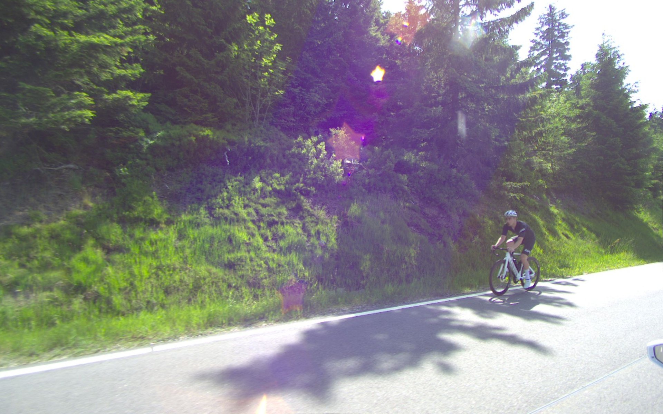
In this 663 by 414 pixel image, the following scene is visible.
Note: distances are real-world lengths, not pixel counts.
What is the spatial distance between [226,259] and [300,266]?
156 cm

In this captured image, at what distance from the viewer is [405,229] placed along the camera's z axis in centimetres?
1002

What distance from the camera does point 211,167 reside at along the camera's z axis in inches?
343

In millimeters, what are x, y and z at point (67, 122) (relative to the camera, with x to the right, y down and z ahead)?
(-4909, -1534, 6254)

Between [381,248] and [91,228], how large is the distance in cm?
634

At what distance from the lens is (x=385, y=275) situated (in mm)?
8227

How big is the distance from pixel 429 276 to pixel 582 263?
6223 mm

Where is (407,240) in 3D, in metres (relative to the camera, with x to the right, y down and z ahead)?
(2.08, 0.86, 9.65)

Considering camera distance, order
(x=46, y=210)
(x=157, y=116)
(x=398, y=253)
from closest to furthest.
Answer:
(x=46, y=210) < (x=398, y=253) < (x=157, y=116)

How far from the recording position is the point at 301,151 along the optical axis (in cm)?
1025

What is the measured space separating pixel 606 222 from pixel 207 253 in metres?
19.9

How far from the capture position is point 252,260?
7.10 m

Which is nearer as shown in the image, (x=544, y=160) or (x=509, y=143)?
(x=509, y=143)

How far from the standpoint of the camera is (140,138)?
828 cm

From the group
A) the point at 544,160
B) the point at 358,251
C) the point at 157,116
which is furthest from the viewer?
the point at 544,160

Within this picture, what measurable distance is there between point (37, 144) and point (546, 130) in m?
17.3

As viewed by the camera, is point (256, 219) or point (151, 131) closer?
point (256, 219)

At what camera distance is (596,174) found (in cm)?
1947

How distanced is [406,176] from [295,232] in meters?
5.98

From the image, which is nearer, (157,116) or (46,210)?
(46,210)

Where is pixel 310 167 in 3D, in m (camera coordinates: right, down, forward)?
(-0.70, -1.23, 10.27)

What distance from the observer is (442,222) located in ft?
38.7

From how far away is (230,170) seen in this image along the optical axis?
9.12 m
